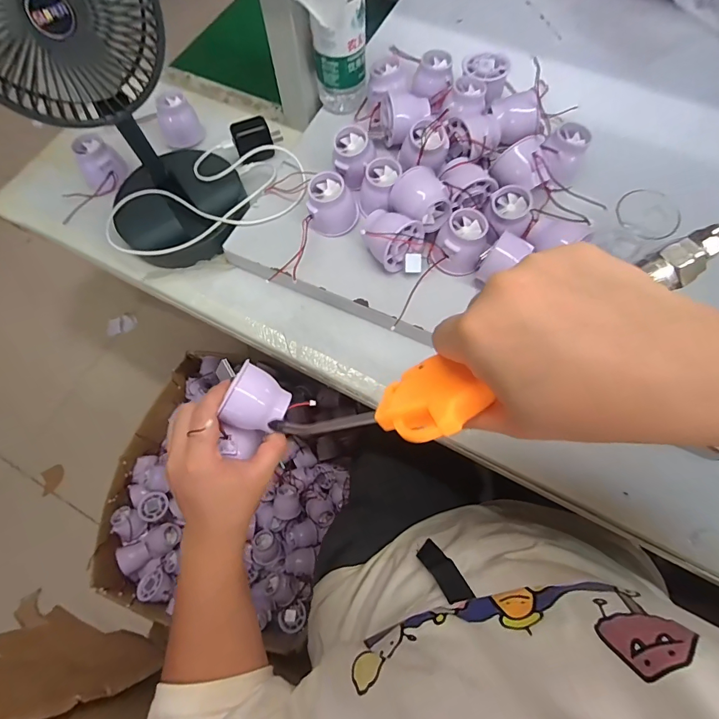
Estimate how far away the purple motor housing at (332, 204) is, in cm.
46.6
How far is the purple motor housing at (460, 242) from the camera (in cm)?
43.8
